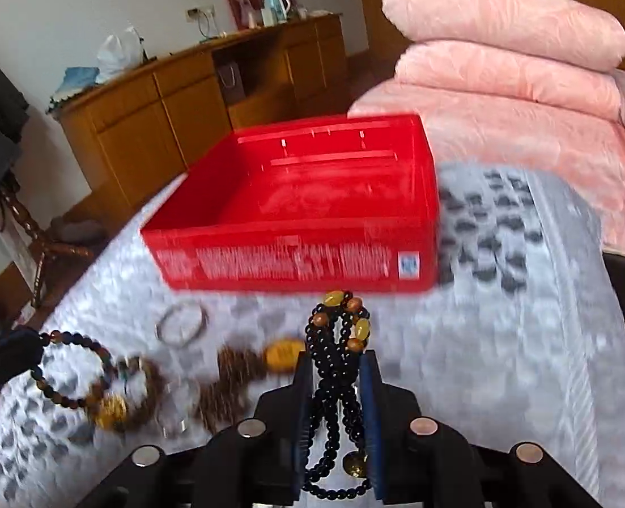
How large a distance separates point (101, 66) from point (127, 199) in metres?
0.71

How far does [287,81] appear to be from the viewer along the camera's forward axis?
7.191ft

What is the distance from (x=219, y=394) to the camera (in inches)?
8.36

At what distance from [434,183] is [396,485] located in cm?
22.8

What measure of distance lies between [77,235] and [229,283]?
156.2 centimetres

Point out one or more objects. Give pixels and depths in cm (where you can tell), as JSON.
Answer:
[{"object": "open red box", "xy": [302, 226], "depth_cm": 23.5}, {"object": "grey patterned tablecloth", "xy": [506, 339], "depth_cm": 20.7}, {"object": "thin bangle", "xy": [181, 324]}, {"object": "bunched black necklace", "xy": [336, 396]}, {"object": "yellow pendant", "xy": [284, 355], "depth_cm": 22.9}]

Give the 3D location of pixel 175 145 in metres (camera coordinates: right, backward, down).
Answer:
(-0.708, -1.637, -0.560)

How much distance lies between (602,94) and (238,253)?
2.970 ft

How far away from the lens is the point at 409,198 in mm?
356

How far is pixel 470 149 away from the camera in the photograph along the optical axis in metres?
0.66

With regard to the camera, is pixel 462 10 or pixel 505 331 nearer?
pixel 505 331

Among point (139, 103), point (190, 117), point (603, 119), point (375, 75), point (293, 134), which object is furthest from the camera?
point (375, 75)

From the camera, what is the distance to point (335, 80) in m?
2.62

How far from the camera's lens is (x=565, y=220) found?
0.28m

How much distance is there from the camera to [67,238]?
4.514 ft

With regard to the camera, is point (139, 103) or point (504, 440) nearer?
point (504, 440)

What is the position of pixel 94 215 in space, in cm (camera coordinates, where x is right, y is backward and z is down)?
(-126.5, -172.6, -23.7)

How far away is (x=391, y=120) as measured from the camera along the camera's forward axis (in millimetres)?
390
